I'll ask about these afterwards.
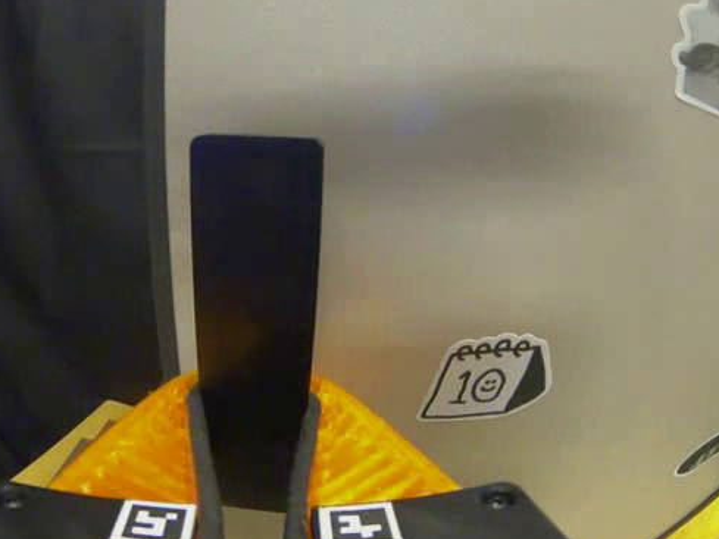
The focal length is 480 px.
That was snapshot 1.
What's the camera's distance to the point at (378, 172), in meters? Approx. 0.129 metres.
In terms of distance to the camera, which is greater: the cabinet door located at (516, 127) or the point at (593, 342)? The point at (593, 342).
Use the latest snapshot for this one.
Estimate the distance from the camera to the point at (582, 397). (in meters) Approx. 0.157 metres.
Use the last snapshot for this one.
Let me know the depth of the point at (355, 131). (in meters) Approx. 0.125 metres.
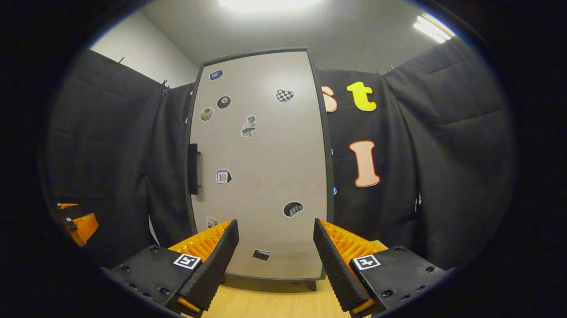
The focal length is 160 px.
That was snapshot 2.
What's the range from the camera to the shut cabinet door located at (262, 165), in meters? Approx. 0.346 metres.
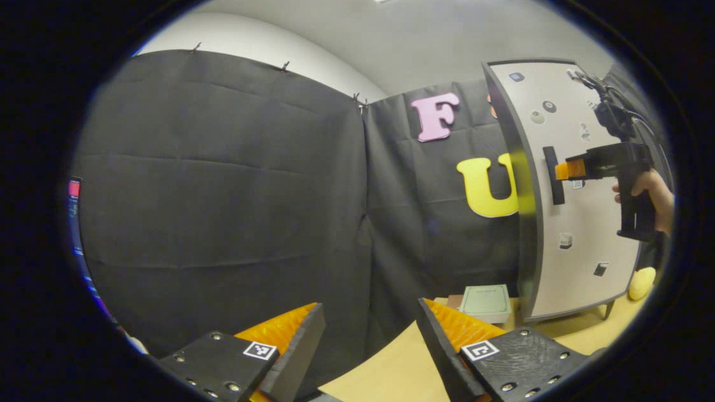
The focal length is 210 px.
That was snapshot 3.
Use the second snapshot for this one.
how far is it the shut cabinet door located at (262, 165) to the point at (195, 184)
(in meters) Approx. 0.175 metres.
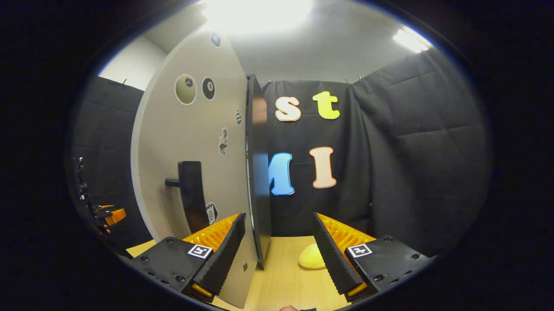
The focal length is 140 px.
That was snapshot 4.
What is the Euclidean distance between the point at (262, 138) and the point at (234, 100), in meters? Approx. 0.303 metres.
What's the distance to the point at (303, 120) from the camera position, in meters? Approx. 0.953 metres.
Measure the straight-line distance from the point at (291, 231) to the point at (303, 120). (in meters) Approx. 0.901 metres.
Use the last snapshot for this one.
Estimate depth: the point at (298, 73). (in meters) Approx. 1.039 metres.
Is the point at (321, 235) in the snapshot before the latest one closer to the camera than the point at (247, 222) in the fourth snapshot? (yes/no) No.
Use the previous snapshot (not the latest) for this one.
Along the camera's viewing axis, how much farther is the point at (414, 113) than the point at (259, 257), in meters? Approx. 0.192 metres.
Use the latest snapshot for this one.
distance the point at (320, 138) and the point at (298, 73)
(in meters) Approx. 0.745 metres.
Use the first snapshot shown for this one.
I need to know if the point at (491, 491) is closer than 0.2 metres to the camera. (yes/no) Yes.
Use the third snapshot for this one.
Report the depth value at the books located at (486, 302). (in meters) Approx. 0.528 metres.
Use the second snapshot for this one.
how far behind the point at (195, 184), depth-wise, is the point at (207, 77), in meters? Approx. 0.062 metres.
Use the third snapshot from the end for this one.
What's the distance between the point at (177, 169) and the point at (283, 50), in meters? Approx. 0.954 metres.
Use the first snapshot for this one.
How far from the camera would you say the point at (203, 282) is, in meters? Approx. 0.107 metres.
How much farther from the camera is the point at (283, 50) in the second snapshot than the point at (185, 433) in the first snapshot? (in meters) 0.271 metres.
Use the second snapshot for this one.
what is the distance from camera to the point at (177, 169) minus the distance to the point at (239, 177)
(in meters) Approx. 0.490 metres.
